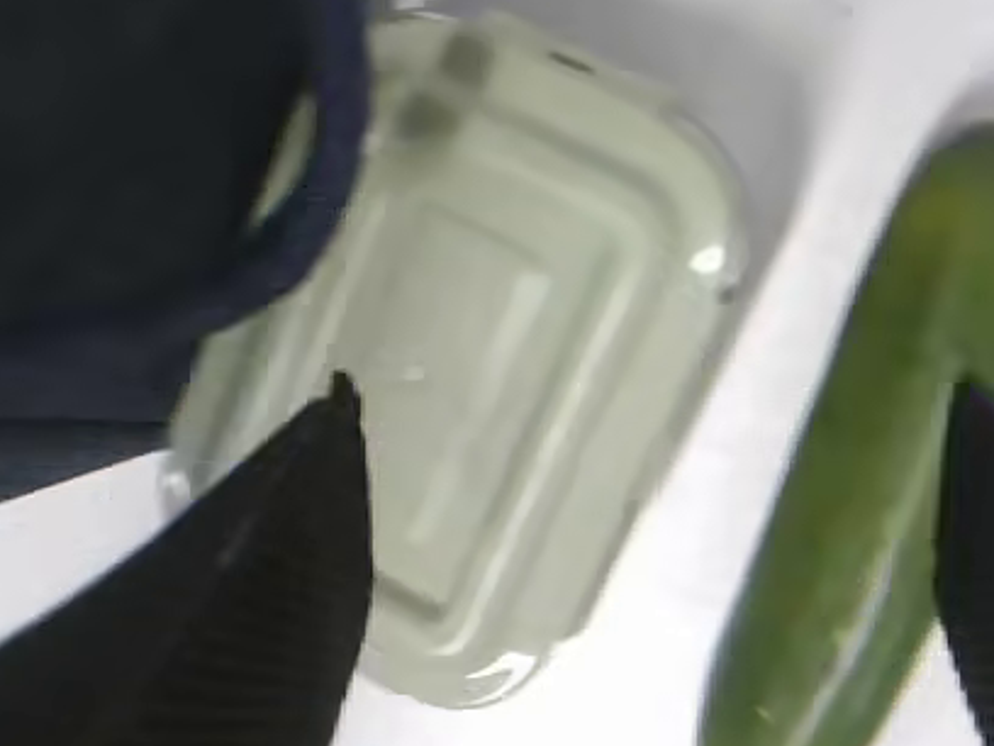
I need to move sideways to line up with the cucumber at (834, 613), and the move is 4.1 centimeters right.
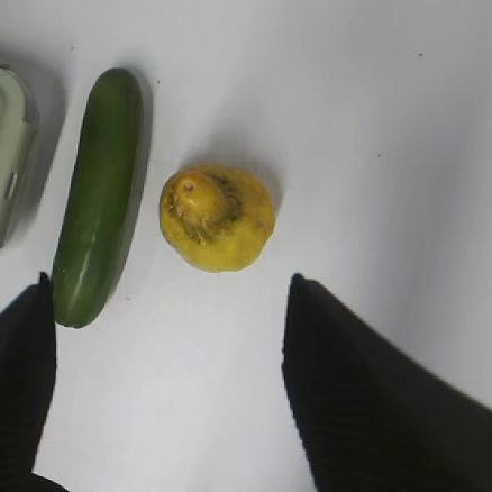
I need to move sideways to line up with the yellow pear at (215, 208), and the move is 2.9 centimeters right.
